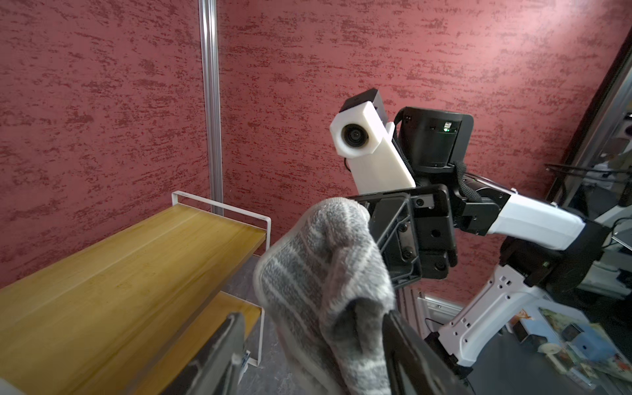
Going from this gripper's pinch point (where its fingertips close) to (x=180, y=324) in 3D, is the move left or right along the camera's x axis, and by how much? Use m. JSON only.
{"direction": "left", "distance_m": 0.137}

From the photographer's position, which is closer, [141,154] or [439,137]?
[439,137]

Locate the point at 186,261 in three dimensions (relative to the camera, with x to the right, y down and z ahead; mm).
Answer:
(-175, 85, 307)

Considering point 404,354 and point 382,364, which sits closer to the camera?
point 404,354

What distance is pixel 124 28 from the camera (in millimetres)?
459

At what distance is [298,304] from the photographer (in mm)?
133

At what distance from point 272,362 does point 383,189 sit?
20.42 inches

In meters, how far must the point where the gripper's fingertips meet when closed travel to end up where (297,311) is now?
0.041

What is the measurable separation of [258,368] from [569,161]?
893 millimetres

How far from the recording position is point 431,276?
18.0 cm

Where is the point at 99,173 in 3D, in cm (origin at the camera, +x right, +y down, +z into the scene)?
(-45.4, -4.5, 47.0)

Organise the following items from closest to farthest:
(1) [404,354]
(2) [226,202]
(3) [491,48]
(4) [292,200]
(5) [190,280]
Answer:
(1) [404,354] < (5) [190,280] < (3) [491,48] < (4) [292,200] < (2) [226,202]

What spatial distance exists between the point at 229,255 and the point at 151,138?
0.441 metres

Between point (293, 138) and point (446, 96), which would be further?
point (293, 138)

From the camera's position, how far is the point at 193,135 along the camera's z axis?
0.708 meters

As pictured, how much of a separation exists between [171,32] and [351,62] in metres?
0.471

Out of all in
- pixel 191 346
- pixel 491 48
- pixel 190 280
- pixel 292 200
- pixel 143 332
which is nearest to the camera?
pixel 143 332

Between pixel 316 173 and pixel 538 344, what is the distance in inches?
31.18

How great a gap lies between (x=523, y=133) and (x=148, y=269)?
32.84 inches

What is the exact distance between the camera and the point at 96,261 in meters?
0.284

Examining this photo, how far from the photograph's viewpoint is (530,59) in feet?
1.698

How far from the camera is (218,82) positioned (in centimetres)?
72.4

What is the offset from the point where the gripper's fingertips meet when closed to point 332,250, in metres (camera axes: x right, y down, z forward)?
(0.011, -0.020, 0.036)

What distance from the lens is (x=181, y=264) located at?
30.1cm

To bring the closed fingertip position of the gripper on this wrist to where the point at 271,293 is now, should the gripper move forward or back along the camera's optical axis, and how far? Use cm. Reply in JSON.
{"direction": "forward", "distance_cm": 4.1}

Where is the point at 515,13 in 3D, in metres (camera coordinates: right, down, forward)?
(0.456, -0.386, 0.499)

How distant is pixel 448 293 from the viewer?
75.8cm
